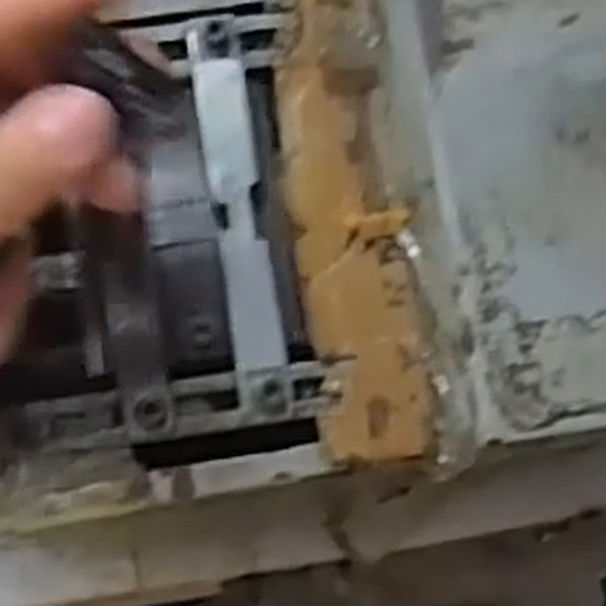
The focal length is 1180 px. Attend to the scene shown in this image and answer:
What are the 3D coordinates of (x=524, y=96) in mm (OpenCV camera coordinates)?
(63, -59, 350)

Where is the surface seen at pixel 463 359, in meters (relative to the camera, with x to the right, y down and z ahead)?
(0.045, 0.016, 0.339)

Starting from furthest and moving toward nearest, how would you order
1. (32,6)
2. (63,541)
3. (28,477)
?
1. (63,541)
2. (28,477)
3. (32,6)

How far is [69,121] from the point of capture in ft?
0.851

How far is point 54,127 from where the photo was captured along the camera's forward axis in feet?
0.846

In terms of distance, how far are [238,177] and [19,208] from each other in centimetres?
9.7

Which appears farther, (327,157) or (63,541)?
(63,541)

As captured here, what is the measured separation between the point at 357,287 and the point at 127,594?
0.148 meters

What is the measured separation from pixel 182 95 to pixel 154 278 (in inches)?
2.19

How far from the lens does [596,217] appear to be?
0.347 m

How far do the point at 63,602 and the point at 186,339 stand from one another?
0.129m

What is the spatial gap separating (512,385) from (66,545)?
0.170 m

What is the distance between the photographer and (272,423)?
333mm

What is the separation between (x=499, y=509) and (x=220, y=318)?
0.482 feet

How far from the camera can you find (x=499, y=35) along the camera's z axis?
1.155ft

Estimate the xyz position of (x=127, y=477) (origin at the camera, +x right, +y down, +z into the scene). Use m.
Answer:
(-0.050, 0.050, 0.331)

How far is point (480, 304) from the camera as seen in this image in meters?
0.339

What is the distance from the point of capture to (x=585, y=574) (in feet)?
1.471

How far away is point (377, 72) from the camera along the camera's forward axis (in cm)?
35.8

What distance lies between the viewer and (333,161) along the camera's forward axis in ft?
1.162

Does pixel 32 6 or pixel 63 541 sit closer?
pixel 32 6

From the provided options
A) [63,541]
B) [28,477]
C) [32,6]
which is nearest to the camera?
[32,6]
